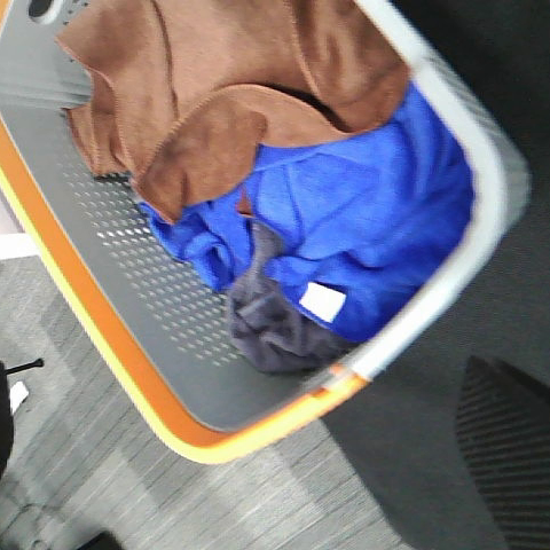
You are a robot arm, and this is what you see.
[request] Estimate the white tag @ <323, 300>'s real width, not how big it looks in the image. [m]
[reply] 0.029 m
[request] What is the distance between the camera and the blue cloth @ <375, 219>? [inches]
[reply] 14.8 in
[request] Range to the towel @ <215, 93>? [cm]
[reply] 39.1 cm
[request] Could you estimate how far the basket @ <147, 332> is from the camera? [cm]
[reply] 39.6 cm
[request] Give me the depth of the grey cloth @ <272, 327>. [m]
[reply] 0.436 m
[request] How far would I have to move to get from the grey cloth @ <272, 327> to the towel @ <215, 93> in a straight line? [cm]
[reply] 17.9 cm
